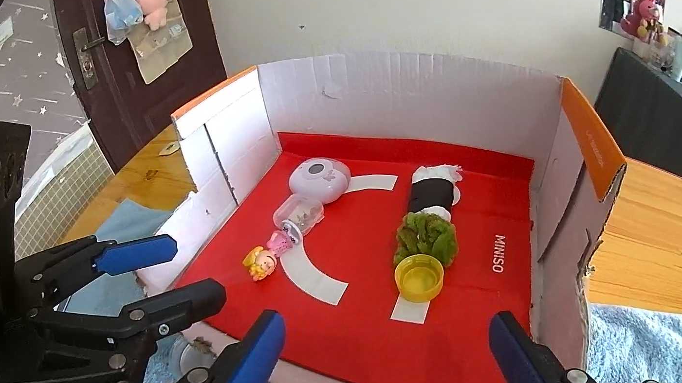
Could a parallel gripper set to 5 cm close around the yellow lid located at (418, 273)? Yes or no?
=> yes
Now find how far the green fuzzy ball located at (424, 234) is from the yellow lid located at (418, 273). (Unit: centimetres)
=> 2.6
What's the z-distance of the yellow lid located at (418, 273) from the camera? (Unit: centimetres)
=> 19.2
